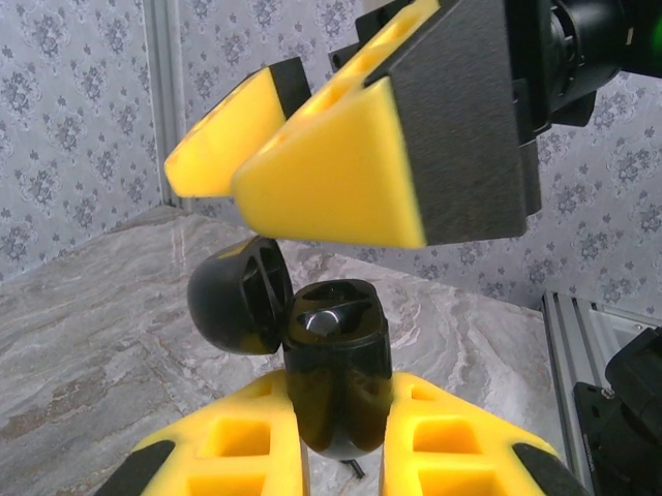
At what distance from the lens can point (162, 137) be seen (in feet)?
2.53

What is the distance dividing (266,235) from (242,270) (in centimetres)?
1.7

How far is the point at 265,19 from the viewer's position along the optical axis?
0.64 m

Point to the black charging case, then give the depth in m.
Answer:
[336,377], 0.071 m

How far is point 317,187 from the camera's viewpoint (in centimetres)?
8.2

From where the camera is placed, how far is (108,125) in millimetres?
659

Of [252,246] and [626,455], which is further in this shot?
[626,455]

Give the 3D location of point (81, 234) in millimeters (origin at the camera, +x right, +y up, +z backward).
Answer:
(-418, 24, -660)

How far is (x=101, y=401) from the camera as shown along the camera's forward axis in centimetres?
40.1

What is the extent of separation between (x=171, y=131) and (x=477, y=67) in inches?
31.23

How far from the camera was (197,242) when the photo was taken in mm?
686

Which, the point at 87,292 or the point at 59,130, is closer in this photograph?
the point at 87,292

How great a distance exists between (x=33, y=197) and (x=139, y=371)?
0.33m

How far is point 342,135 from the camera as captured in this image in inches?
3.00

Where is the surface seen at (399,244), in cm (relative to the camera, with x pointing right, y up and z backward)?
(1.3, 0.1, -8.4)

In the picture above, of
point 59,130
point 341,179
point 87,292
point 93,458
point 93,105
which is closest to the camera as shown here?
point 341,179

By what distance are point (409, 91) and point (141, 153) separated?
77.9cm

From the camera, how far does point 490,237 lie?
9.4 centimetres
